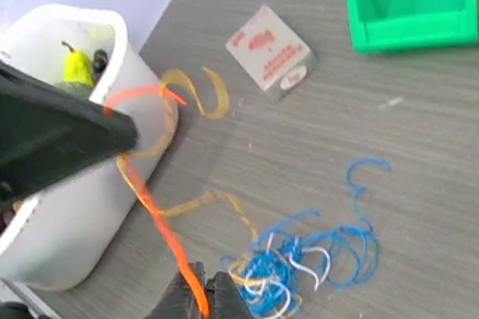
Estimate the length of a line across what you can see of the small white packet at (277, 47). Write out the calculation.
True size ~ 6.9 cm
Edges: (250, 75), (294, 32)
Size in pixels = sqrt((294 - 250)**2 + (75 - 32)**2) = 62 px
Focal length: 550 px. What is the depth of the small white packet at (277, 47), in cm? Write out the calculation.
Depth = focal length * true size / size in pixels = 550 * 6.9 / 62 = 61.2 cm
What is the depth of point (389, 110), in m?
0.54
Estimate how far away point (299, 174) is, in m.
0.57
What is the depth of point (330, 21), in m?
0.63
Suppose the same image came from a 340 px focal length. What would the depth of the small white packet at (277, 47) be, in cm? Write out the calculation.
Depth = focal length * true size / size in pixels = 340 * 6.9 / 62 = 37.8 cm
